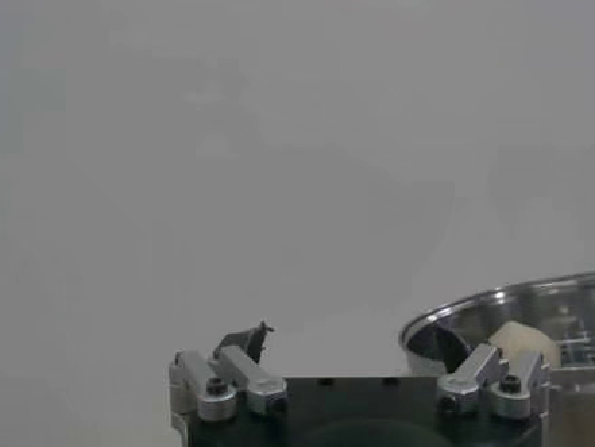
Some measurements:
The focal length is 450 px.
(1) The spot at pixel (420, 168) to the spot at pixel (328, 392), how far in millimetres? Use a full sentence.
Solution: Going straight from the spot at pixel (420, 168) to the spot at pixel (328, 392) covers 552 millimetres.
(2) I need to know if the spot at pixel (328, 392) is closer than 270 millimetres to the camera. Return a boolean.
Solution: true
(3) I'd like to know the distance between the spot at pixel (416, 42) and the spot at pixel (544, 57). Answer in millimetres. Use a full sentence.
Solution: Taking depth into account, the spot at pixel (416, 42) and the spot at pixel (544, 57) are 209 millimetres apart.
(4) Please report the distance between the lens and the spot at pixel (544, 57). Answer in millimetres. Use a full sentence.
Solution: From the lens, the spot at pixel (544, 57) is about 673 millimetres away.
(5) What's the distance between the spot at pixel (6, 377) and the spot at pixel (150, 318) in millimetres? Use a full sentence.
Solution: The estimated distance from the spot at pixel (150, 318) to the spot at pixel (6, 377) is 220 millimetres.
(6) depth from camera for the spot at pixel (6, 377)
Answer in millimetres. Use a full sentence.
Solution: Measured from the camera, the spot at pixel (6, 377) is 659 millimetres away.
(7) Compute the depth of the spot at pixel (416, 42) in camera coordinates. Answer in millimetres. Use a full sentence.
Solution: The camera sees the spot at pixel (416, 42) at a depth of 664 millimetres.
